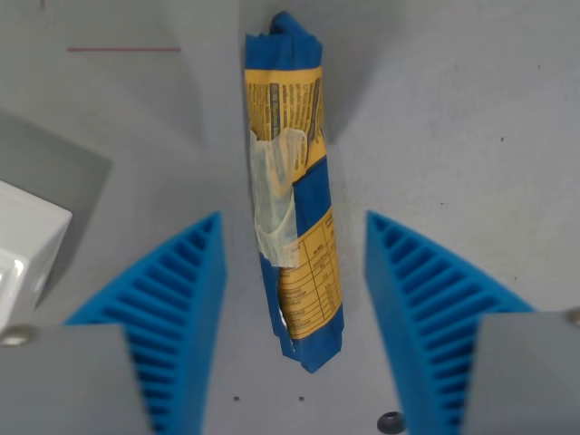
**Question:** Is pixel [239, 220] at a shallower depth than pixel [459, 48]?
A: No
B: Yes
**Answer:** A

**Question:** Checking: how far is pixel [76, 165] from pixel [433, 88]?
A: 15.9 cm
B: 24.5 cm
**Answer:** A

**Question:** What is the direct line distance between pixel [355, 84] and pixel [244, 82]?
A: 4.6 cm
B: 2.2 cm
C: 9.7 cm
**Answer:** A

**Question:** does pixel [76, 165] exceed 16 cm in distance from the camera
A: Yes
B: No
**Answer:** A

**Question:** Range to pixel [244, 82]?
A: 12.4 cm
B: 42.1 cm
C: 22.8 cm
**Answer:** C

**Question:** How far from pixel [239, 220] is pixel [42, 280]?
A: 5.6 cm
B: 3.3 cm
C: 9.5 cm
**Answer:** C

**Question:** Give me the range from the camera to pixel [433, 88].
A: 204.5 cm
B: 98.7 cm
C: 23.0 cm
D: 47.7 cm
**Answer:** C

